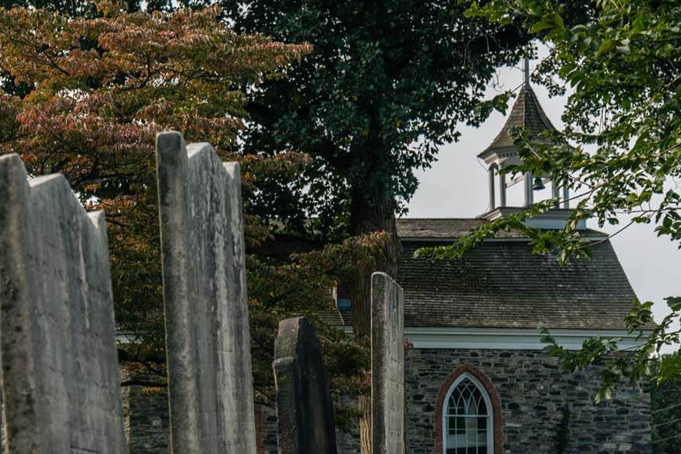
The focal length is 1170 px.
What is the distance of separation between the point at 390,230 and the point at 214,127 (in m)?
6.63

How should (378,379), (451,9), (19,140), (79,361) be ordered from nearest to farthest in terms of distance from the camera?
(79,361)
(378,379)
(19,140)
(451,9)

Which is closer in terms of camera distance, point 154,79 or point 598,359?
point 598,359

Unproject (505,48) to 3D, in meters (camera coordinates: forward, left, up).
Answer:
(20.93, -2.95, 3.19)

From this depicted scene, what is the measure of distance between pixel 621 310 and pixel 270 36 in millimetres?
13726

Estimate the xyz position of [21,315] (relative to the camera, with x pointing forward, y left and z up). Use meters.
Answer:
(4.00, 1.09, -0.30)

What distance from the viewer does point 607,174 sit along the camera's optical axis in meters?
9.65

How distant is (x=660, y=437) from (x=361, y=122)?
36966 mm

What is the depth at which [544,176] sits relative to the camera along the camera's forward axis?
10118 millimetres

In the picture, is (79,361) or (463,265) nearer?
(79,361)

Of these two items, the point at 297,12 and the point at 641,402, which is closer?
the point at 297,12

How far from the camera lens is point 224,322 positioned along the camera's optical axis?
18.6ft

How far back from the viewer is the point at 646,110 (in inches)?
404

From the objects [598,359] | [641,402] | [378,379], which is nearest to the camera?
[378,379]

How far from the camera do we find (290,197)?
819 inches

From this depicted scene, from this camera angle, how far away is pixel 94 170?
47.3 feet

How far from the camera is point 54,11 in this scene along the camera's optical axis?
58.1 ft

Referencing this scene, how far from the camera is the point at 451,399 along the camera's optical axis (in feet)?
93.5

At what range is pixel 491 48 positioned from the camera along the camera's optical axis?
2088 centimetres

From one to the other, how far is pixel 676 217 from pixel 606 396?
1880 millimetres

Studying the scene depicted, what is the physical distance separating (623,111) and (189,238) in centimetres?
653

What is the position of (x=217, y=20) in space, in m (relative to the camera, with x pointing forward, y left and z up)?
(17.57, 1.86, 3.12)

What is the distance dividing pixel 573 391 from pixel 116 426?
80.7 feet
